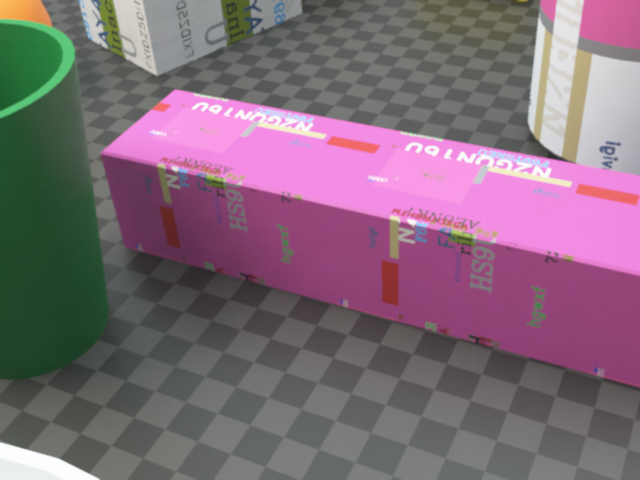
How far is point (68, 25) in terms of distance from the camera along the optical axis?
0.454 m

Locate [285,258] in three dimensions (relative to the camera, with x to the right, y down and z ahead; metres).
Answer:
(-0.011, 0.006, 0.265)

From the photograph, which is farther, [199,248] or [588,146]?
[588,146]

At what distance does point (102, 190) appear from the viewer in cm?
32.8

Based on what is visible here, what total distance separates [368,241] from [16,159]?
99mm

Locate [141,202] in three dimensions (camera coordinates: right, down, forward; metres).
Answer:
(-0.059, -0.012, 0.279)

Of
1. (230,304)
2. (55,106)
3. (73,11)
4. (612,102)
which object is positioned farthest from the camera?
(73,11)

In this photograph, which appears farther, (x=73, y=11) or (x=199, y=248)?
(x=73, y=11)

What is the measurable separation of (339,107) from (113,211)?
11.1cm

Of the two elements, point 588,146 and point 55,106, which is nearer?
point 55,106

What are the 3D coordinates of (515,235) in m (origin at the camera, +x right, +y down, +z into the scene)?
(0.053, -0.001, 0.226)

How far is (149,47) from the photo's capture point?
39.2 centimetres

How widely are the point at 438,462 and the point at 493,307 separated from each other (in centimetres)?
4.8

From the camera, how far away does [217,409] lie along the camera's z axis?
0.780ft

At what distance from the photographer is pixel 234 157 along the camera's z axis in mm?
265

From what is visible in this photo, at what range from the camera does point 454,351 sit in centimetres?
25.0

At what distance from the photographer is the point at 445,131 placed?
1.138ft

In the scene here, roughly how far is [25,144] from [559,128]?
19.5 cm

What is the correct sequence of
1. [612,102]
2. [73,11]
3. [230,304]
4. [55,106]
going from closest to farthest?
[55,106], [230,304], [612,102], [73,11]

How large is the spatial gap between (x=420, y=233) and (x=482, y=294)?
25 millimetres

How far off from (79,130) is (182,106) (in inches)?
2.87

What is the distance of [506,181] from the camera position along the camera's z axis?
246mm

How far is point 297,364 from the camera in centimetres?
24.9
